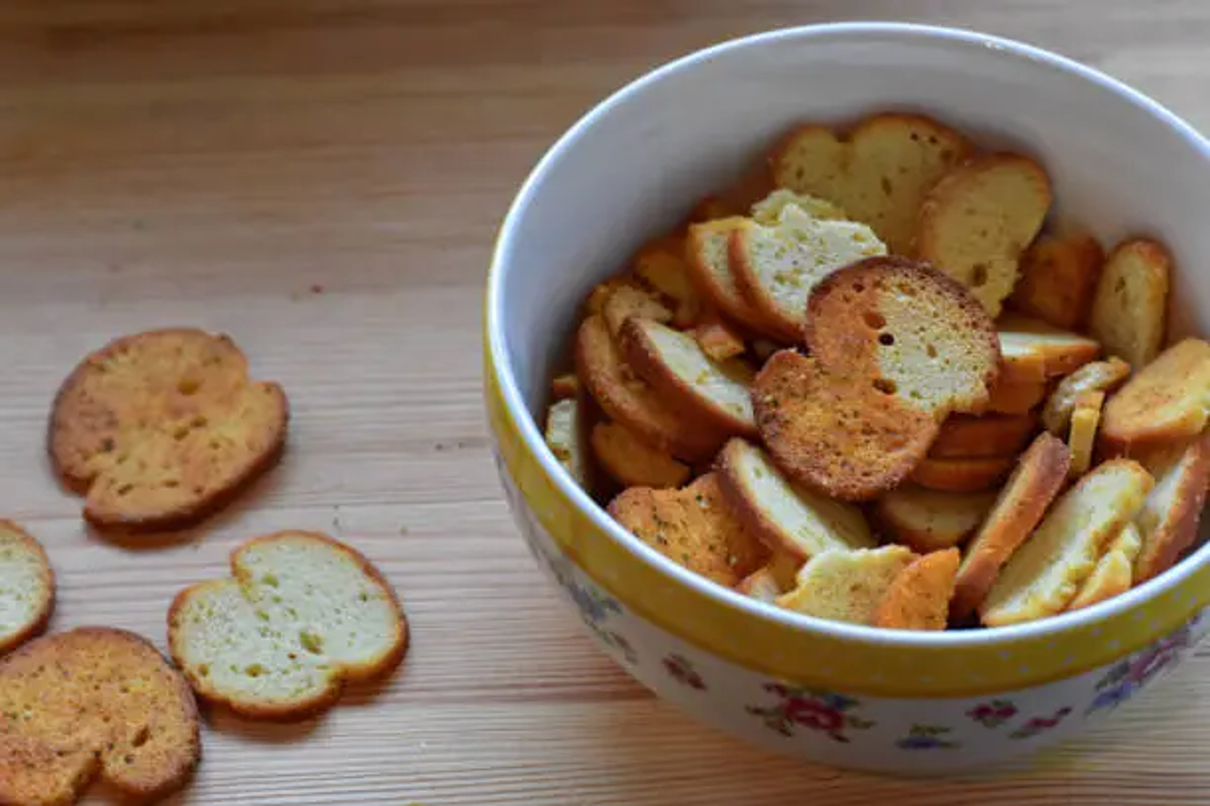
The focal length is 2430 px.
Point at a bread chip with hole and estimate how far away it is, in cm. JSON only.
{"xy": [165, 429], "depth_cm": 45.5}
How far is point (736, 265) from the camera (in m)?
0.405
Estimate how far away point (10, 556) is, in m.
0.433
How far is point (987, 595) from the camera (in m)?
0.374
